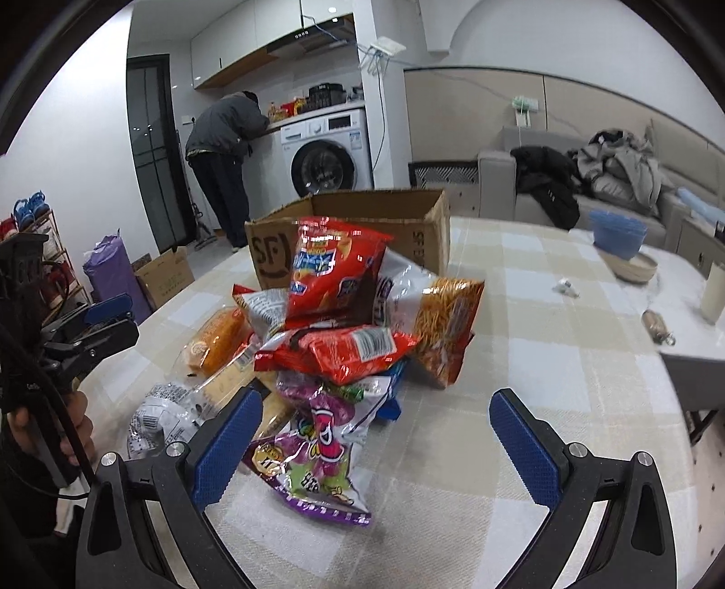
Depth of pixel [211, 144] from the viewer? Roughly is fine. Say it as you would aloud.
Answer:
sixty-three inches
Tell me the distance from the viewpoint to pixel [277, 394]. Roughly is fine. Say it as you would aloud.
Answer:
eight inches
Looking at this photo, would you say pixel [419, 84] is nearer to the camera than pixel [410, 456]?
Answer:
no
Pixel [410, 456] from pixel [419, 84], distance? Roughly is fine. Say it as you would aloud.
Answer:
one hundred twenty-five inches
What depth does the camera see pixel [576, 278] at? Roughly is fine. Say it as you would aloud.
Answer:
thirteen inches
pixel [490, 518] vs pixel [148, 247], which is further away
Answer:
pixel [148, 247]
